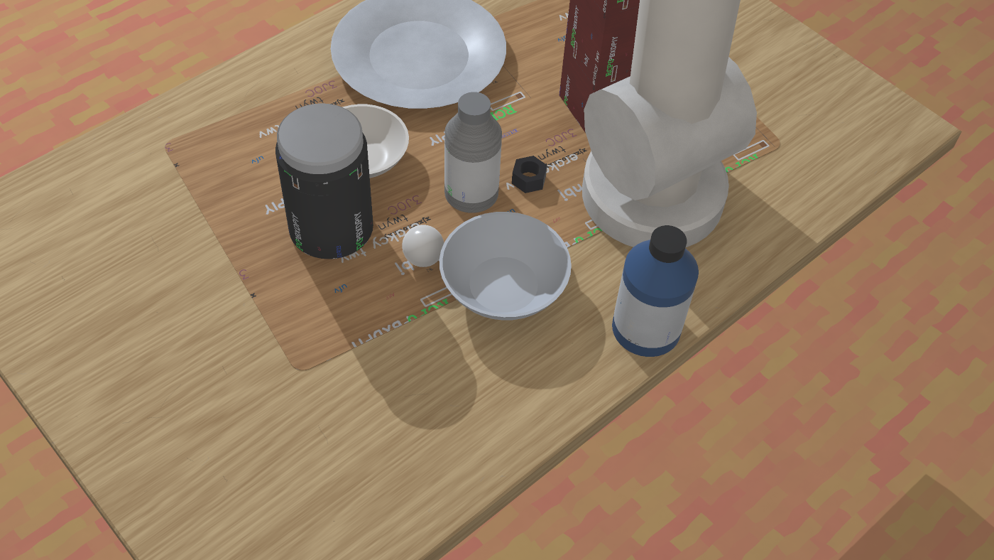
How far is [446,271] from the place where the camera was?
3.489 feet

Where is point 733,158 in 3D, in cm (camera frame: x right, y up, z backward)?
(24.6, 12.6, -120.0)

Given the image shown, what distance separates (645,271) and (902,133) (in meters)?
0.426

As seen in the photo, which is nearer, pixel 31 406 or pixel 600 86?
pixel 31 406

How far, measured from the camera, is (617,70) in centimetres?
114.6

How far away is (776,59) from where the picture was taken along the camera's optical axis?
4.242 ft

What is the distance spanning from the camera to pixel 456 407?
101.3 cm

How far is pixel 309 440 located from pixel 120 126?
0.428m

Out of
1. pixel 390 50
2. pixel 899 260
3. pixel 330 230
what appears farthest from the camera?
pixel 899 260

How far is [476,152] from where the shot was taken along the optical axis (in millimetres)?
1073

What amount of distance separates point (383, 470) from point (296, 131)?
0.305m

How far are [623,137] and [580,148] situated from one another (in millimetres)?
161

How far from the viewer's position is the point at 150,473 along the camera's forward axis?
0.964 m

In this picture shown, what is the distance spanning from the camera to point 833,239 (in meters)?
1.161

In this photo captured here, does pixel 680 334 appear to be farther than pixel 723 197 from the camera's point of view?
No

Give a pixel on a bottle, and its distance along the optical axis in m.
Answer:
(472, 155), 1.075 m

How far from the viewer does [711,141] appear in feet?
3.414

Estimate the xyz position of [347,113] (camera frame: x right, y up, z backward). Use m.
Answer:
(-0.133, 0.149, -1.029)
